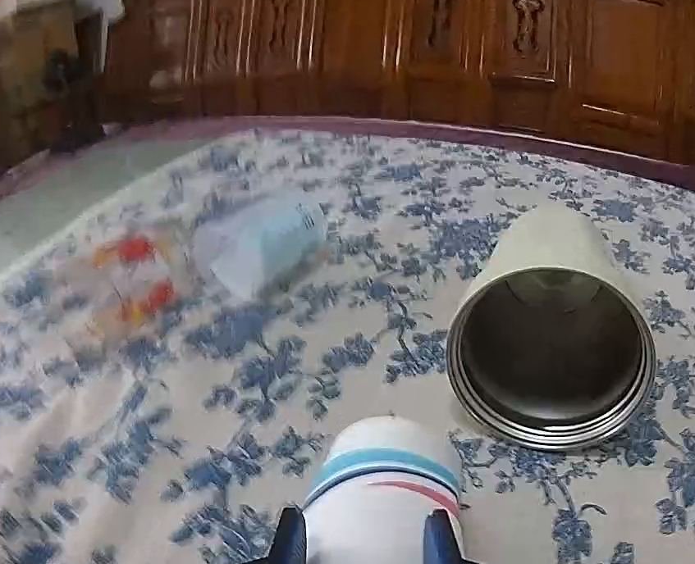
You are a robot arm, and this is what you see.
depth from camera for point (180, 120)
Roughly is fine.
163 centimeters
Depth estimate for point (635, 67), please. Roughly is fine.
101 centimeters
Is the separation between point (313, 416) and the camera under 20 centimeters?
No
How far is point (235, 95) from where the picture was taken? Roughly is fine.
153 centimeters
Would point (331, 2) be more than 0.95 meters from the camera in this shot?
Yes
